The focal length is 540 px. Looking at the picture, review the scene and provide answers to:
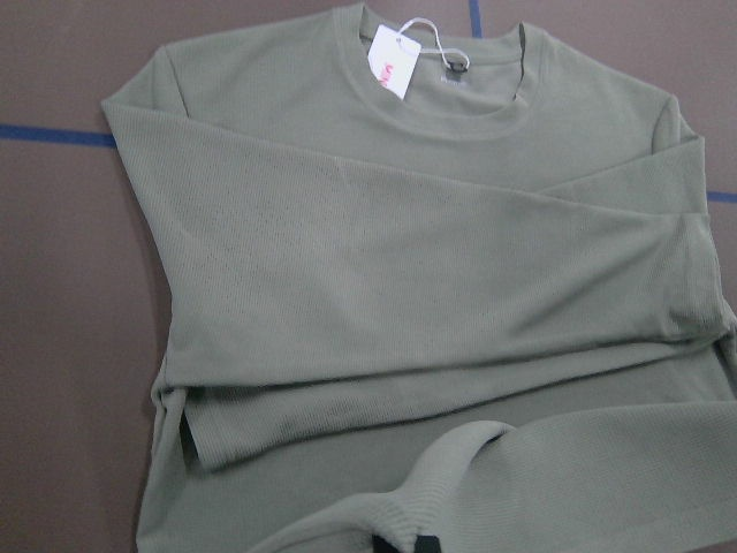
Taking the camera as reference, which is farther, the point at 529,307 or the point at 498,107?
the point at 498,107

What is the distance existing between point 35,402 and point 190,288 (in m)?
0.113

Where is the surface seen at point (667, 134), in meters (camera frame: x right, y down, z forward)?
(0.299, -0.146, 0.536)

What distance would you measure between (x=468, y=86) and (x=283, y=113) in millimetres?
170

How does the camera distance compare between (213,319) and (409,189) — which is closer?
(213,319)

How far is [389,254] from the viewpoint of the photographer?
1.359 feet

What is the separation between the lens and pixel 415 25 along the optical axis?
0.469 m

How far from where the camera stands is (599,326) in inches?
17.92

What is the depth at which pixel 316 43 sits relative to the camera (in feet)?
1.425

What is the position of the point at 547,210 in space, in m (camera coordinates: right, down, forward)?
(0.155, -0.060, 0.465)

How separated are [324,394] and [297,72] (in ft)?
0.820

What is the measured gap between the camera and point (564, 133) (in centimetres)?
49.4

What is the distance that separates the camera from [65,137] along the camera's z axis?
36.1 centimetres

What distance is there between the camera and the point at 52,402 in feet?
1.067

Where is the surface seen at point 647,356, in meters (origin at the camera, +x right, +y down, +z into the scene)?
(0.242, 0.067, 0.466)

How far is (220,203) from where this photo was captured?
0.382 meters

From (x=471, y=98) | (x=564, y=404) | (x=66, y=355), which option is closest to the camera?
(x=66, y=355)

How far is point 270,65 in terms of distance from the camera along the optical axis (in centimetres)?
41.6

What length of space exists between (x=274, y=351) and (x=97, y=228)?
143 mm

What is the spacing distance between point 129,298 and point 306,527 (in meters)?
0.202

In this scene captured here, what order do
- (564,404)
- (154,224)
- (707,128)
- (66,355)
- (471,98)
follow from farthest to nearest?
1. (707,128)
2. (471,98)
3. (564,404)
4. (154,224)
5. (66,355)

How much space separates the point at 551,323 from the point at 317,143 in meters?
0.237

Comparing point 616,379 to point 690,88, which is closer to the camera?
point 616,379
